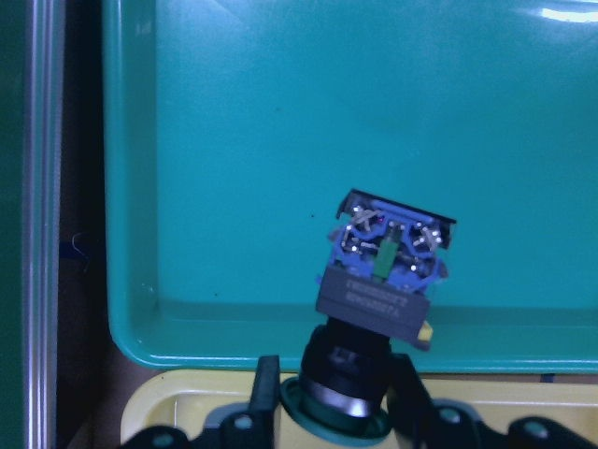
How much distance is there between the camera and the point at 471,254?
10.51 inches

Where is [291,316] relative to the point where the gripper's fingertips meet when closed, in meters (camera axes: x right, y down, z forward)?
(-0.017, -0.001, 0.106)

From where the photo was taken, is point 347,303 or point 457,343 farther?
point 457,343

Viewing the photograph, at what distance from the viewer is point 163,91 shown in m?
0.24

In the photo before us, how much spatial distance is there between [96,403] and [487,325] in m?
0.25

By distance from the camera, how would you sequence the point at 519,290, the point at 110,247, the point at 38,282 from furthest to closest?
the point at 519,290
the point at 110,247
the point at 38,282

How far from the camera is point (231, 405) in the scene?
0.26m

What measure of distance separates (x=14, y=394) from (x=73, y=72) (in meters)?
0.16

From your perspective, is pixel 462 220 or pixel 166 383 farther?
pixel 462 220

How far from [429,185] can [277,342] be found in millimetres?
129

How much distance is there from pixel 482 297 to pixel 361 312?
16.5cm

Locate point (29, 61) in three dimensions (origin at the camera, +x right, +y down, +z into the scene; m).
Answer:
(-0.110, -0.066, 0.175)

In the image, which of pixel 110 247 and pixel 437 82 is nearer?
pixel 110 247

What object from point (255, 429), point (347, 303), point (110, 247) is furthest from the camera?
point (110, 247)

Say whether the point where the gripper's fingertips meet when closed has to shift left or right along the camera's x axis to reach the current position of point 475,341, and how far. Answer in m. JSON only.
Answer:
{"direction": "right", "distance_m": 0.093}

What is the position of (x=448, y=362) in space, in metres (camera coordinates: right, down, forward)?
(0.085, 0.079, 0.250)

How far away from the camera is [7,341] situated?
0.19 metres

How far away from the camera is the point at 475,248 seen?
0.27 m

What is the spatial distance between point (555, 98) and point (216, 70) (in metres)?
0.20

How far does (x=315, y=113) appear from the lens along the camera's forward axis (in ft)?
0.82

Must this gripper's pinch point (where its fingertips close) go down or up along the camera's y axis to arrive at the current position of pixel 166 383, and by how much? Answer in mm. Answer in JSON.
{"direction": "down", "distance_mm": 30}

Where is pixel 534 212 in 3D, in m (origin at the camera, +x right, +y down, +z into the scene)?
(0.143, -0.007, 0.265)

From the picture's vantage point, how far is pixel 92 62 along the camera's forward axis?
0.24 m

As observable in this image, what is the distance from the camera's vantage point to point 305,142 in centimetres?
25.2

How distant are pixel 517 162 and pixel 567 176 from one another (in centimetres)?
3.4

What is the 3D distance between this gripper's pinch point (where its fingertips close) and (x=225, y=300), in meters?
0.12

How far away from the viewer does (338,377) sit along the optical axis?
13.4 centimetres
